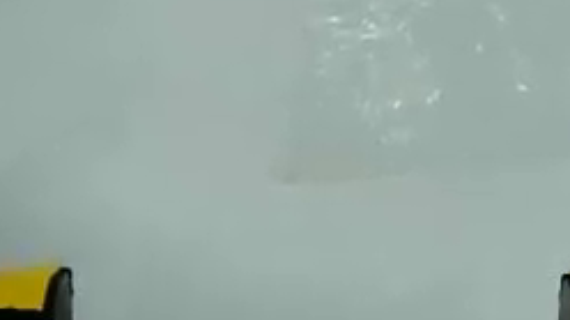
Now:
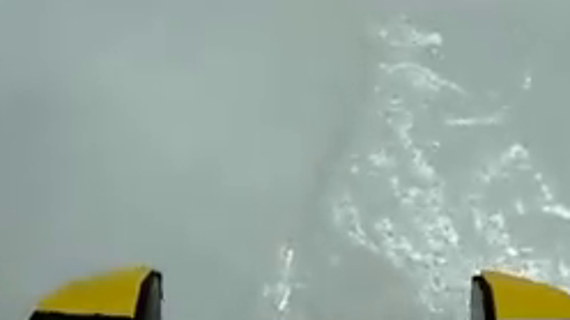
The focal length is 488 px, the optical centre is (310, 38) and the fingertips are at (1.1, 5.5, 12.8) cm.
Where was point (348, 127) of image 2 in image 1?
[301, 97]
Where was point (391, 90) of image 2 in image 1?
[331, 52]
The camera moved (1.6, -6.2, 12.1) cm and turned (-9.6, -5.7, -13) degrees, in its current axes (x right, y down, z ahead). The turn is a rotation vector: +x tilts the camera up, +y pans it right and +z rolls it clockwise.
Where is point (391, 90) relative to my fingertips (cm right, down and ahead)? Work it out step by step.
In image 1: (331, 52)
Lens distortion: small
Corrected for the turn = (331, 52) rotated by (9.6, 5.7, 13) degrees = (386, -20)
Disparity in y = -20 - 90 = -110 px
Pixels from centre = -20 - 38 = -58 px
Depth = (focal length · move down - pixels from centre · move ahead) / disparity = (488 · (-6.2) - (-58) · 12.1) / (-110) = (-3025.6 - (-701.8)) / (-110) = -2323.8 / (-110) = 21.1 cm
Right of the camera = (x - centre x) · depth / focal length = (391 - 310) · 21.1 / 488 = 3.5 cm
Down from the camera = (y - centre y) · depth / focal length = (90 - 38) · 21.1 / 488 = 2.2 cm
Offset = (right, down, depth) - fingertips = (3.5, 2.2, 21.1) - (1.1, 5.5, 12.8) = (2.4, -3.3, 8.3) cm
Between the fingers? no
